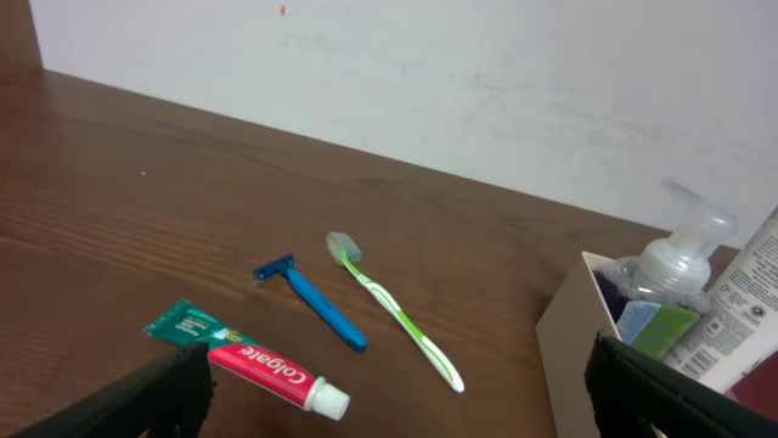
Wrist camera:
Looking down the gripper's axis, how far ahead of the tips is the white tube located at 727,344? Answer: About 14.6 centimeters
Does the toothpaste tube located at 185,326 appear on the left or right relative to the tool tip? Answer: Left
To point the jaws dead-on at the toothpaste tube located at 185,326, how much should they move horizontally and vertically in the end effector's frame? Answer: Left 14.4 centimeters, then down 11.4 centimeters
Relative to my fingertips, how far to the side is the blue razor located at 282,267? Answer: Left 9.6 centimeters
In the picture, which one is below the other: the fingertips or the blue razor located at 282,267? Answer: The fingertips
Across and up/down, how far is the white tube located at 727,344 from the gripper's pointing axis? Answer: Right 24.5 centimeters, then down 13.5 centimeters
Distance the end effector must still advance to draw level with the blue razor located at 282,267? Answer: About 22.1 centimeters
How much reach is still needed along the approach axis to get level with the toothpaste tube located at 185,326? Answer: About 14.1 centimeters
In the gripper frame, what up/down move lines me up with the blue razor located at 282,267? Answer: Down 11.7 centimeters
